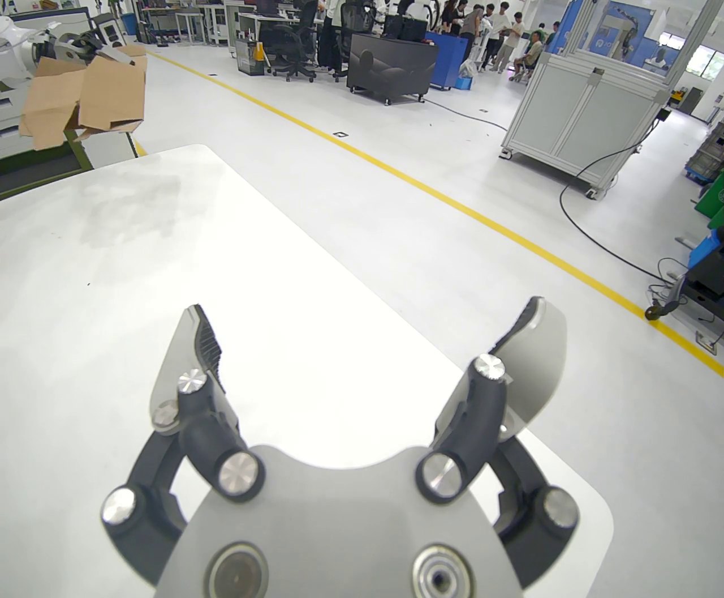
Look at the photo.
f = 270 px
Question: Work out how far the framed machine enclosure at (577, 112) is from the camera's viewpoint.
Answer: 2.03m

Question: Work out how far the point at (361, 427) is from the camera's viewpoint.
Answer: 0.29m

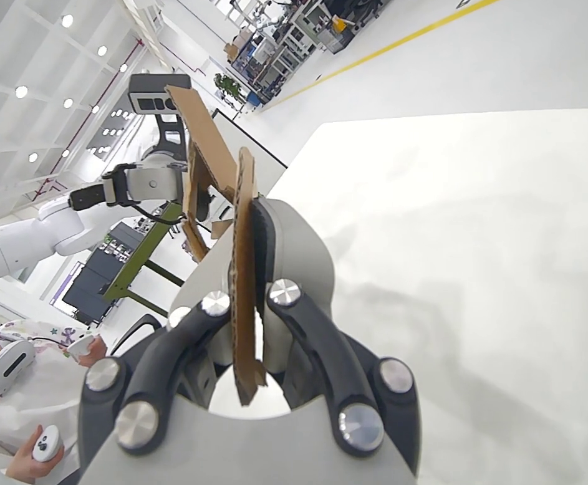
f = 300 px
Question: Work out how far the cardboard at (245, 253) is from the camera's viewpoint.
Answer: 0.11m

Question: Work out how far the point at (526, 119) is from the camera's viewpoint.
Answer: 0.28m

